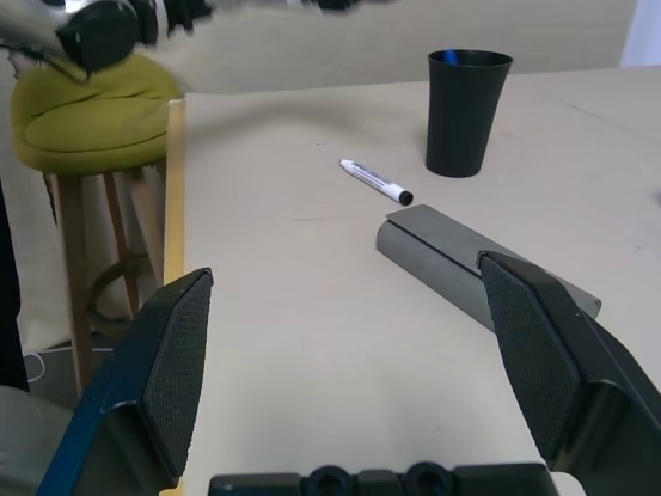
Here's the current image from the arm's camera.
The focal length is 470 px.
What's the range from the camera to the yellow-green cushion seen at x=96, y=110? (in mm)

~875mm

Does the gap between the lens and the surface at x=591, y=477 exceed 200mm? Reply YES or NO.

NO

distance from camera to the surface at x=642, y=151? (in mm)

~584mm

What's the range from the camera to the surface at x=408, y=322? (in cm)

~32.3cm

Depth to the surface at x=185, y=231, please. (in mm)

~419mm

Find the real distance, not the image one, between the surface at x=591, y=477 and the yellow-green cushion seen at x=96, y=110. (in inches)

~38.5in

